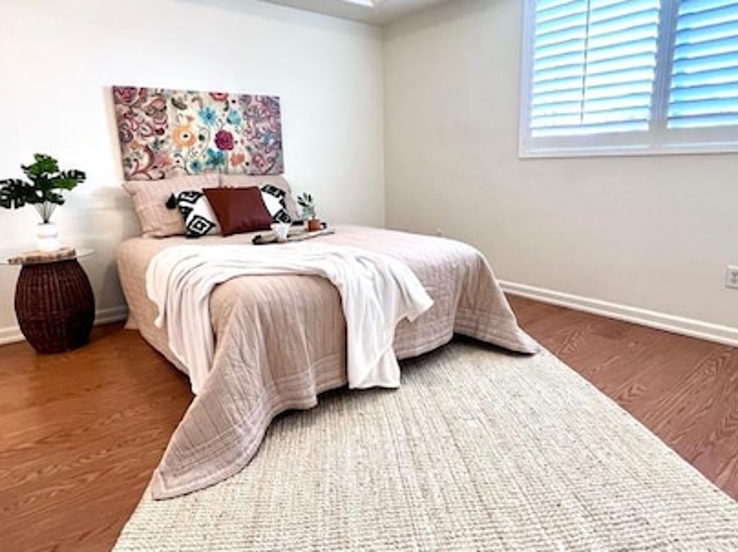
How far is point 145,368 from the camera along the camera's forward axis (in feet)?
7.48

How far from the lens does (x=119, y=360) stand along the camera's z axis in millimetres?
2371

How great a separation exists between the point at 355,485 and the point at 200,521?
449 millimetres

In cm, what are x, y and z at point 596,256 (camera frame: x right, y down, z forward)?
(146, -13, 290)

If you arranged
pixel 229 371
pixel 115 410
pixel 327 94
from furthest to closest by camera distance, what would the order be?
1. pixel 327 94
2. pixel 115 410
3. pixel 229 371

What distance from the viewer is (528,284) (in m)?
3.31

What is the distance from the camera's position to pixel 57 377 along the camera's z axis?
2.20 metres

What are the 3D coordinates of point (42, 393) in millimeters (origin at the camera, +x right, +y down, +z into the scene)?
(-1467, 525, 2049)

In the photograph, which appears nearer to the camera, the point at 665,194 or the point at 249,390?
the point at 249,390

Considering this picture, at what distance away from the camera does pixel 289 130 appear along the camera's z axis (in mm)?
3577

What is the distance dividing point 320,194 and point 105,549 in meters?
3.03

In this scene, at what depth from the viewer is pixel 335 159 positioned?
12.8ft

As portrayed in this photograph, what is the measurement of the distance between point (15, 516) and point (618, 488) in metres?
1.77

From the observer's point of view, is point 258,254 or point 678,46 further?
point 678,46

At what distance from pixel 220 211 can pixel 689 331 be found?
282 cm

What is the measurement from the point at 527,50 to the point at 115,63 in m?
2.67

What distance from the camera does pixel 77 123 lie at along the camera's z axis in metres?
2.72

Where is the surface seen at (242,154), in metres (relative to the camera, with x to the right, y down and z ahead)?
(-0.94, -0.91, 3.32)

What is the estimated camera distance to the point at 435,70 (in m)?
3.62

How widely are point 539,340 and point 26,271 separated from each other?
9.17 feet

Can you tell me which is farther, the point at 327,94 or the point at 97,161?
the point at 327,94

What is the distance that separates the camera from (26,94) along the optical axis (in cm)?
255

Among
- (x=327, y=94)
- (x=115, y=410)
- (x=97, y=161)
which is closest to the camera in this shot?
(x=115, y=410)
